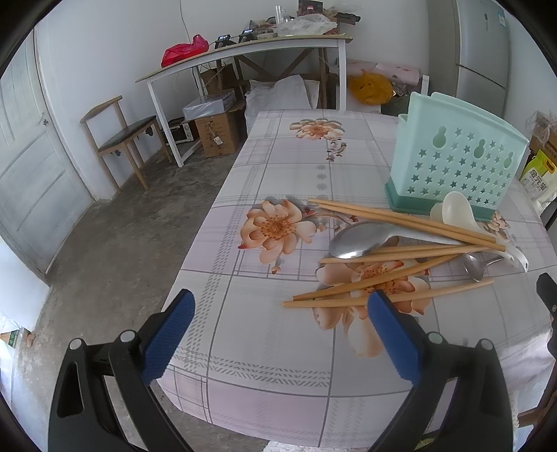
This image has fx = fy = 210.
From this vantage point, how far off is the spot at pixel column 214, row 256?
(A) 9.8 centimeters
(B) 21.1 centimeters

B

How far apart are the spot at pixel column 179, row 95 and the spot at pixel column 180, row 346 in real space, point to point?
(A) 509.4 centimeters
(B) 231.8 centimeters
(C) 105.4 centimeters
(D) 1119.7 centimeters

B

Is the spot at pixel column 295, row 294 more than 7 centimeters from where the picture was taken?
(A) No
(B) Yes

B

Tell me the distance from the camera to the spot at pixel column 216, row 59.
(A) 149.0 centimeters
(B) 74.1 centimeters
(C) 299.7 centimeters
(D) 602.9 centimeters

B

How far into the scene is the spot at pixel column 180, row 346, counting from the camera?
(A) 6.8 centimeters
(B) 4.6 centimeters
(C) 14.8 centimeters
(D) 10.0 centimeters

C

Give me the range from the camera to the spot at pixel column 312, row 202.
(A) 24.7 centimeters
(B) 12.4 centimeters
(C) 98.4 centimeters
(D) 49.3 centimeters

A

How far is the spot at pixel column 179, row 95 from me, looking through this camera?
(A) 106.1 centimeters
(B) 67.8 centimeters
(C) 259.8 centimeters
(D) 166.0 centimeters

D

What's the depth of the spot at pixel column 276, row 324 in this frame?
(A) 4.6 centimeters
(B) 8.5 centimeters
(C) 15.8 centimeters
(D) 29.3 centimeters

C

